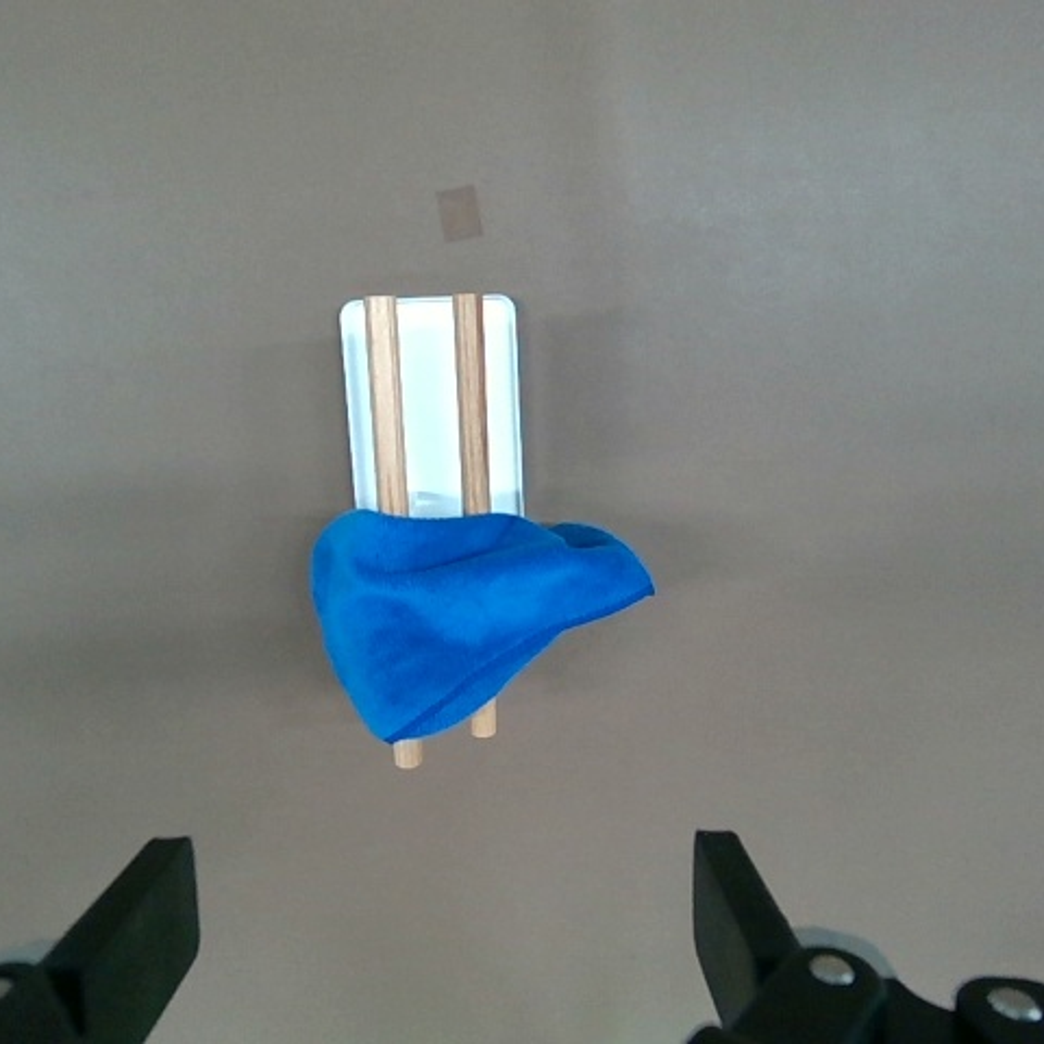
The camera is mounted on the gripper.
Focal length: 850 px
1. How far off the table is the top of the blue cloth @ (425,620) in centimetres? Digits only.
14.0
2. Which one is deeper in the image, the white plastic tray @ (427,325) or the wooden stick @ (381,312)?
white plastic tray
